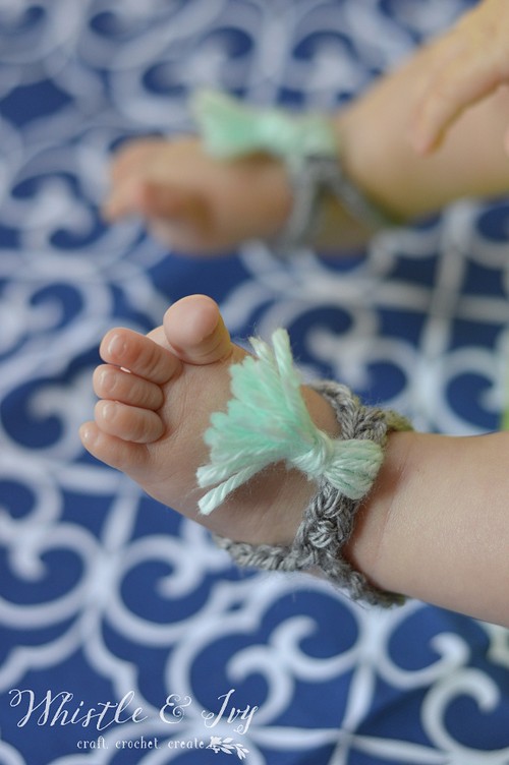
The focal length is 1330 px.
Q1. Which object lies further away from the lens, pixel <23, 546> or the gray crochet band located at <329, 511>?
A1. pixel <23, 546>

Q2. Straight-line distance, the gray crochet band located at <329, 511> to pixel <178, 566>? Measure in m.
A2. 0.073

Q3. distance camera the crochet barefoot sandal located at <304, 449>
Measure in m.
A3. 0.289

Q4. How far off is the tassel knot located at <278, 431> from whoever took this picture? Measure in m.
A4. 0.284

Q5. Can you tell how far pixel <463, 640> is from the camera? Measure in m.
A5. 0.335

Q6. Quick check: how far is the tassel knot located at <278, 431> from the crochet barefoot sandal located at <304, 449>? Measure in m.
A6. 0.009

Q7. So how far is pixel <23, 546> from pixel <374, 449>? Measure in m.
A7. 0.112

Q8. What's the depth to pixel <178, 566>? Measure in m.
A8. 0.358

